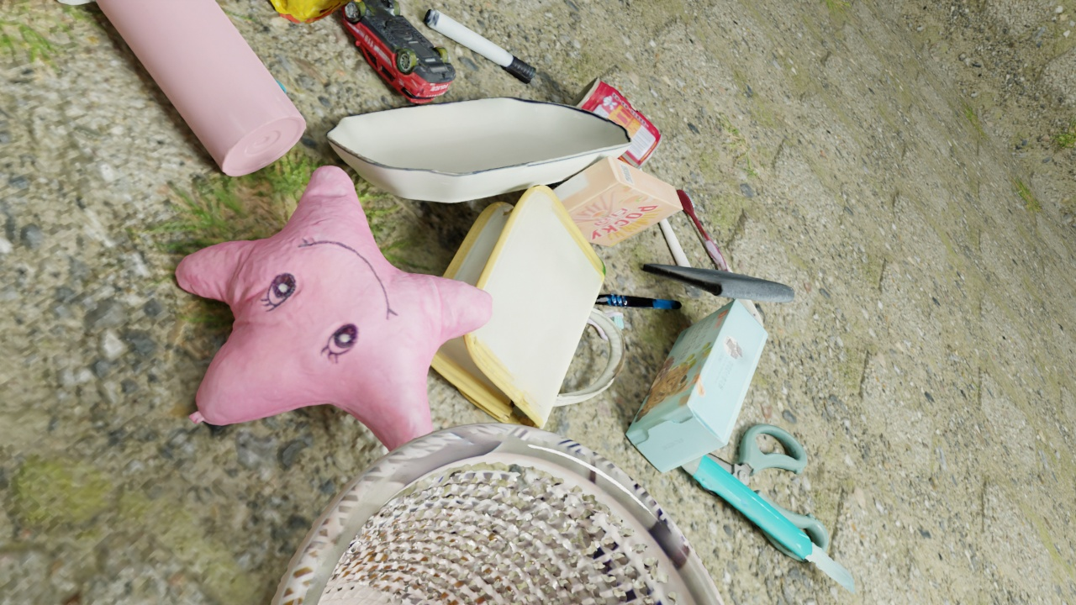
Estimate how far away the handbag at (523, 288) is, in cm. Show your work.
Opposite edges: (540, 185), (540, 428)
Physical span ≈ 18.9 cm
Apparent span = 428 - 185 = 243 px
Focal length ≈ 770 px
Distance = focal length × physical span / apparent span = 770 × 18.9 / 243 = 59.9 cm
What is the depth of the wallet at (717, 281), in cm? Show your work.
Opposite edges: (643, 270), (794, 295)
Physical span ≈ 15.0 cm
Apparent span = √((794 - 643)² + (295 - 270)²) = 153 px
Distance = focal length × physical span / apparent span = 770 × 15.0 / 153 = 75.5 cm
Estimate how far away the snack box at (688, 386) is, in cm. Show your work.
Opposite edges: (746, 307), (659, 470)
Physical span ≈ 16.6 cm
Apparent span = √((746 - 659)² + (470 - 307)²) = 185 px
Distance = focal length × physical span / apparent span = 770 × 16.6 / 185 = 69.1 cm
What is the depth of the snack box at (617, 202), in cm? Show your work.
Opposite edges: (583, 234), (673, 186)
Physical span ≈ 9.2 cm
Apparent span = √((673 - 583)² + (234 - 186)²) = 102 px
Distance = focal length × physical span / apparent span = 770 × 9.2 / 102 = 69.5 cm
